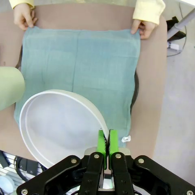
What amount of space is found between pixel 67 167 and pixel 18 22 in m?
0.511

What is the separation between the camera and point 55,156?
194mm

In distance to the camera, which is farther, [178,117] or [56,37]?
[178,117]

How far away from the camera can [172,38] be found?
1294mm

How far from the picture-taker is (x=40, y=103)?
171 mm

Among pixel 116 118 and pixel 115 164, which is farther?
pixel 116 118

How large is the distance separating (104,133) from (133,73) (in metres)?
0.334

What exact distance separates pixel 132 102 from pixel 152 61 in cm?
15.5

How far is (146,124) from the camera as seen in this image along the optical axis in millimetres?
465

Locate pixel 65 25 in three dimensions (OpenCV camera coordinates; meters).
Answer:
(-0.114, -0.248, 0.465)

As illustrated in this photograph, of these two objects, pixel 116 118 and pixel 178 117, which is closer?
pixel 116 118

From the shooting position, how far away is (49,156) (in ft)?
0.633

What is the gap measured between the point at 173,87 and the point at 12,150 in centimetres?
141.9

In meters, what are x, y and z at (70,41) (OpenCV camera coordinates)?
(-0.088, -0.176, 0.442)

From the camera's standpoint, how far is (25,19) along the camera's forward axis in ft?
1.412

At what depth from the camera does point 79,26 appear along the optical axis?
463 millimetres

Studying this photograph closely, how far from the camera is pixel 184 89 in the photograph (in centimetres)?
133.4

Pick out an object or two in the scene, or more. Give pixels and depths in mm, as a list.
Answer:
- mat (80, 69): 460 mm
